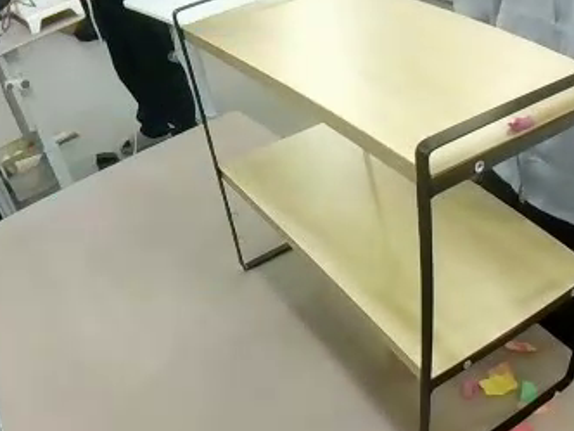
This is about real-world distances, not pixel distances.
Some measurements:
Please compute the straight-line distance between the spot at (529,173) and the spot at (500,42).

The straight-line distance between the spot at (529,173) and the spot at (500,42) is 13.8 inches.

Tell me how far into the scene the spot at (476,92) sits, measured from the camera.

In camera coordinates, the spot at (476,92) has a depth of 17.6 inches.

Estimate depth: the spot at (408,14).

The spot at (408,14) sits 23.6 inches from the camera.

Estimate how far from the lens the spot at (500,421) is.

From the viewpoint of this photo, the spot at (500,421) is 23.2 inches away.

